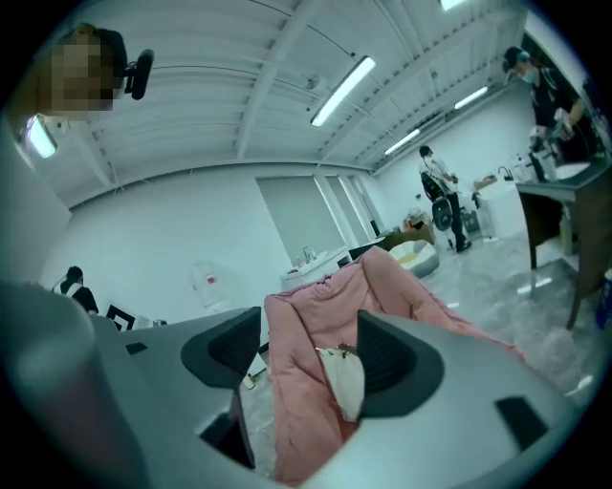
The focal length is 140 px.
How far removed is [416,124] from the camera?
105.44 inches

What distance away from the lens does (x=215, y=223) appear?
170.1 centimetres

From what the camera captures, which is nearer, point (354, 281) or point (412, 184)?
point (354, 281)

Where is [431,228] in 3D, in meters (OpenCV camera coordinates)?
(2.600, -0.270, 2.465)

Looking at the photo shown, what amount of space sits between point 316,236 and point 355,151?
2.789m

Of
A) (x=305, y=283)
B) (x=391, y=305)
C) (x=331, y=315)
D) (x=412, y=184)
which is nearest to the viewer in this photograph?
(x=391, y=305)

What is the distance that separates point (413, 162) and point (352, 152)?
6.310 feet

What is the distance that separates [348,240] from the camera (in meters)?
3.169

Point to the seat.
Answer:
(307, 401)

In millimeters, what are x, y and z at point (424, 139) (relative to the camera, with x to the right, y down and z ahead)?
(3407, -2979, 2990)

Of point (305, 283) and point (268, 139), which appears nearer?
point (305, 283)

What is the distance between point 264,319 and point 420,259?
2205 millimetres

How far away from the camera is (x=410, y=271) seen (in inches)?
64.05

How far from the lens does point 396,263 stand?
0.564 metres

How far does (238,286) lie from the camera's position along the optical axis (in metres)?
1.637

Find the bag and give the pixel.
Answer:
(347,383)

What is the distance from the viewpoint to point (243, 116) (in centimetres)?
143.1

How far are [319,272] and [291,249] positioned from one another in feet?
2.461

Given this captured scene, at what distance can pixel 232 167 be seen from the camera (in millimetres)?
2075
